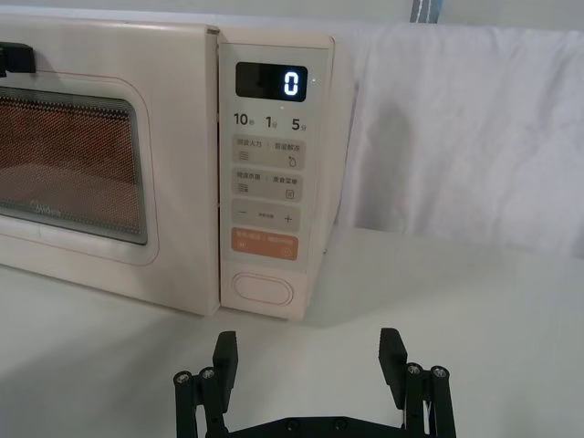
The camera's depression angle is 24 deg.
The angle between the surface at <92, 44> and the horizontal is 86 deg.
